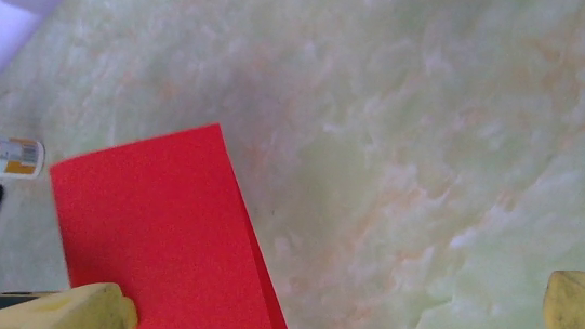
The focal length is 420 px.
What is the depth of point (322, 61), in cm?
29.5
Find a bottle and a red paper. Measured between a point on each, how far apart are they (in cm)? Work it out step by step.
Bottle: pixel (1, 156), depth ≈ 50.1 cm
Red paper: pixel (153, 215), depth ≈ 20.4 cm
Offset in the image plane ≈ 30.6 cm
Depth offset = 50.1 − 20.4 = 29.7 cm
Distance = √(offset in the image plane² + depth offset²) = √(30.6² + 29.7²) = 42.6 cm
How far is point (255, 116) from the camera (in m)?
0.325
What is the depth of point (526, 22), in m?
0.220
